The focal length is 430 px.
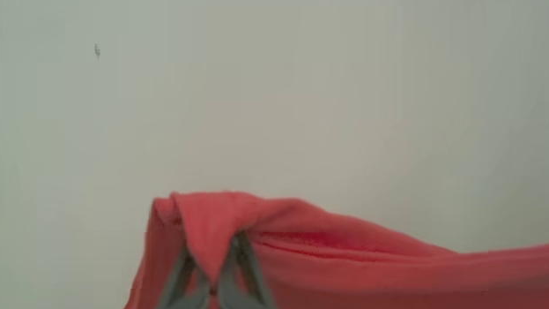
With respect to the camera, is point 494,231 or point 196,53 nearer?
point 196,53

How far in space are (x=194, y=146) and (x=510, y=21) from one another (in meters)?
0.41

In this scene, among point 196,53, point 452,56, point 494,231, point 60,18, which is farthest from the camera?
point 494,231

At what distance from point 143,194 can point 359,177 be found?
244 millimetres

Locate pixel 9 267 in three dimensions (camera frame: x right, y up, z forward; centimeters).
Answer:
(-22.6, -9.4, 32.8)

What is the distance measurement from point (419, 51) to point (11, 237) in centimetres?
44.5

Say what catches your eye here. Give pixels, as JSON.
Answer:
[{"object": "garment", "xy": [391, 290]}]

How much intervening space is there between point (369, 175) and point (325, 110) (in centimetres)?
9.9

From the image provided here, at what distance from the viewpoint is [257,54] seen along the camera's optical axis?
410 millimetres

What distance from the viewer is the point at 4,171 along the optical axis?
12.46 inches

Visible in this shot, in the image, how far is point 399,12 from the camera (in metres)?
0.48

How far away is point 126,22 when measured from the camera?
34.8 centimetres

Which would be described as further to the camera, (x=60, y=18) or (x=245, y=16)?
(x=245, y=16)

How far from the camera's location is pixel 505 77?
0.58m

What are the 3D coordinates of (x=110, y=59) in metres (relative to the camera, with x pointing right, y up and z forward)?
(-0.131, 0.077, 0.346)

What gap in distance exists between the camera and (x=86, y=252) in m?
0.36

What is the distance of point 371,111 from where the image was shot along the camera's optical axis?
0.49 meters

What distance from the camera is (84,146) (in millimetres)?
345
